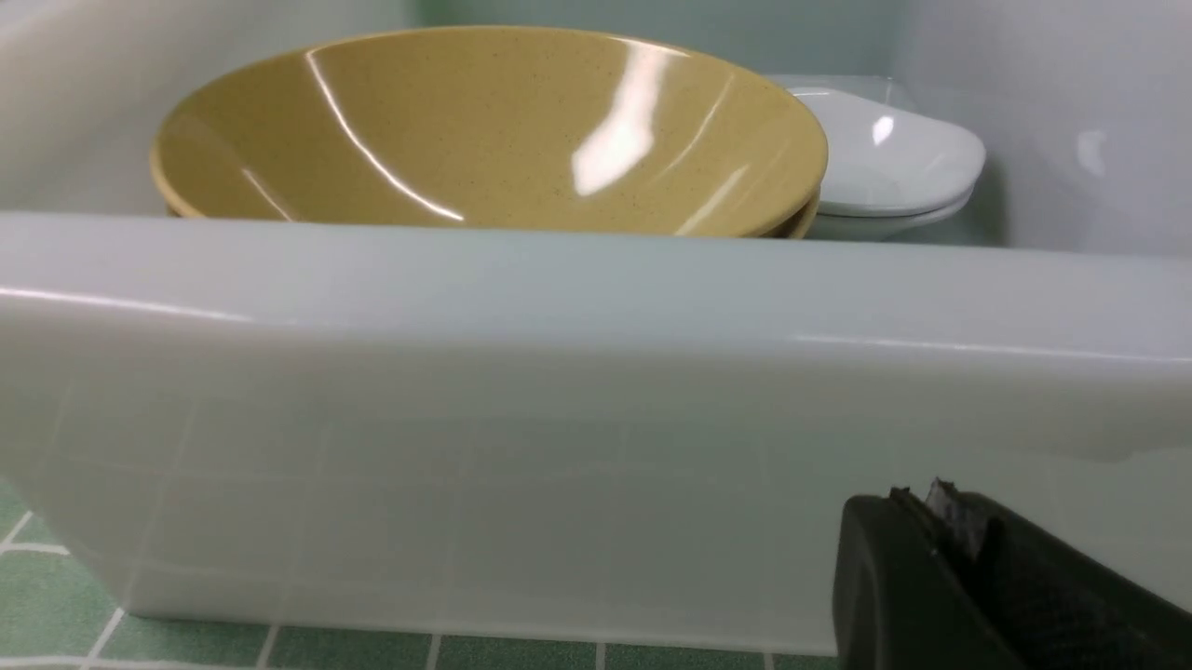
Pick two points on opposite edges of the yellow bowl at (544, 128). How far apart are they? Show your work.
Physical size ≈ 22.3 cm
Opposite edges: (169, 116), (825, 139)
Size in pixels = √((825 − 169)² + (139 − 116)²) = 656 px
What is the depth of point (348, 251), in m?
0.151
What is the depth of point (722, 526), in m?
0.180
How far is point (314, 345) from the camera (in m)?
0.142
